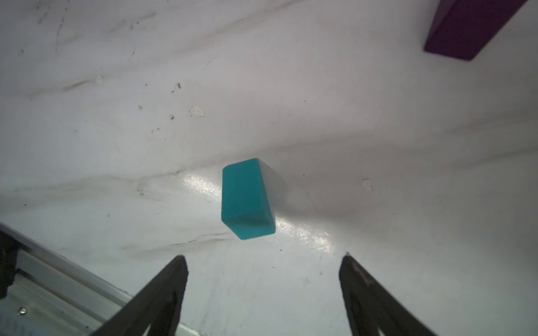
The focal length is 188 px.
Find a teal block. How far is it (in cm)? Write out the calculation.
Location: (247, 198)
Edge pixels: (233, 164), (252, 238)
Apparent size = sqrt((252 - 233)^2 + (238 - 164)^2) = 76 px
Actual size: about 5.6 cm
Depth = focal length * actual size / apparent size = 188 * 5.6 / 76 = 13.9 cm
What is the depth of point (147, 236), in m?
0.171
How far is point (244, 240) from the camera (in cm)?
15.3
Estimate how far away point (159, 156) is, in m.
0.161
